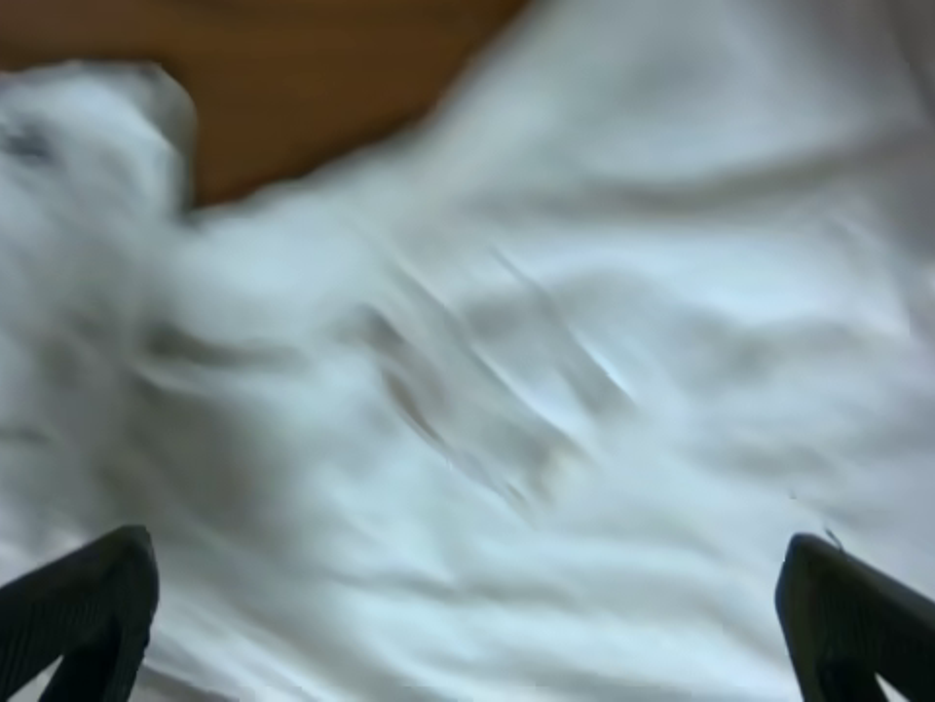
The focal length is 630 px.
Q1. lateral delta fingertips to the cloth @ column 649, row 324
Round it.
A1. right: 5 centimetres

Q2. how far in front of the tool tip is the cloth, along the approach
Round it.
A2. 10 centimetres

